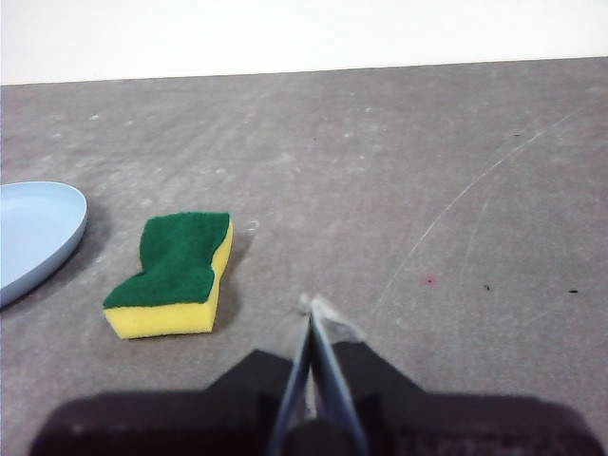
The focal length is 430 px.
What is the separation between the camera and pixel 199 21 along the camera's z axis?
75.2 cm

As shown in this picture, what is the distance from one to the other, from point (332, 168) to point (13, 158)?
429 mm

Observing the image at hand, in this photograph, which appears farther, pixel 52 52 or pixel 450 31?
pixel 52 52

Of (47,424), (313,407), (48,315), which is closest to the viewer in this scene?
(47,424)

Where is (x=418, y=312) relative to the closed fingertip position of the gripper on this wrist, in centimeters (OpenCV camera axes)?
(7.0, 3.0, 14.7)

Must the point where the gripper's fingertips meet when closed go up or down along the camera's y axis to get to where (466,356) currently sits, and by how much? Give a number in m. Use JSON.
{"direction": "down", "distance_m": 0.050}

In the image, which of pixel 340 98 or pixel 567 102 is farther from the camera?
pixel 340 98

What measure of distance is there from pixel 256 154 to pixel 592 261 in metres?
0.35

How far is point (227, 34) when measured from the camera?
2.484ft

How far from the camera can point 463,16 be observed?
67.3 centimetres

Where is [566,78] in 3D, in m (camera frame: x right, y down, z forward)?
(0.357, -0.208, 0.601)

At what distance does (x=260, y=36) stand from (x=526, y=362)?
0.68 meters

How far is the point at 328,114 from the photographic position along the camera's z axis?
583mm

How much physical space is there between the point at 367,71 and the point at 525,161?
0.38 m

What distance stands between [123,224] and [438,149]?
1.084ft

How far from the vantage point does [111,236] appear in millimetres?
391

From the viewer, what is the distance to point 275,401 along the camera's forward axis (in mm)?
74

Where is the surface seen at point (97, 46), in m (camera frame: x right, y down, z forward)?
(-0.404, -0.342, 0.812)

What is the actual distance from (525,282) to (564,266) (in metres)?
0.03

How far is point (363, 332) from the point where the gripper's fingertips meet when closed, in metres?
0.15

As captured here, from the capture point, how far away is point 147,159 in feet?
1.72

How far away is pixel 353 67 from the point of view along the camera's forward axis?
75.0 cm

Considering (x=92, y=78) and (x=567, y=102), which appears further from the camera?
(x=92, y=78)

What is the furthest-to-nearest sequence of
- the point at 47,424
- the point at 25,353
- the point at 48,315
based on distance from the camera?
the point at 48,315 → the point at 25,353 → the point at 47,424

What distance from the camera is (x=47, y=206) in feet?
1.37

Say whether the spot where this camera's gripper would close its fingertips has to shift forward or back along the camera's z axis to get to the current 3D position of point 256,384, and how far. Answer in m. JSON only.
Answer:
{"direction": "back", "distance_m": 0.052}

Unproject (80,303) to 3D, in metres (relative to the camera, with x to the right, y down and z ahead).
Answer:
(-0.172, 0.057, 0.321)
